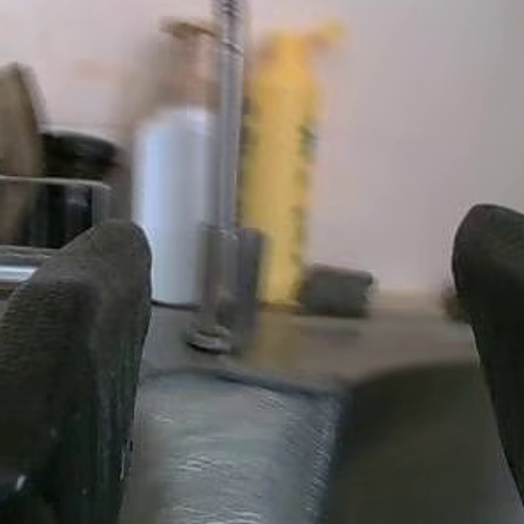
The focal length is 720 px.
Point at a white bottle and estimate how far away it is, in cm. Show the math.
Pixel: (175, 142)
Edges: (165, 302), (179, 22)
Size in pixels = sqrt((179 - 165)^2 + (302 - 22)^2) = 280 px
True size ≈ 18.6 cm
Distance from the camera = focal length * true size / size in pixels = 720 * 18.6 / 280 = 47.8 cm
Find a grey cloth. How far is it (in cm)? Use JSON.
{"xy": [233, 454], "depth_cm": 31.3}
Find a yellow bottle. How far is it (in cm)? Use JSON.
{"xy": [281, 120], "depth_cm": 48.5}
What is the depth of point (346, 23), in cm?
52.2
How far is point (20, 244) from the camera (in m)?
0.47
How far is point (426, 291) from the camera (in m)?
0.55
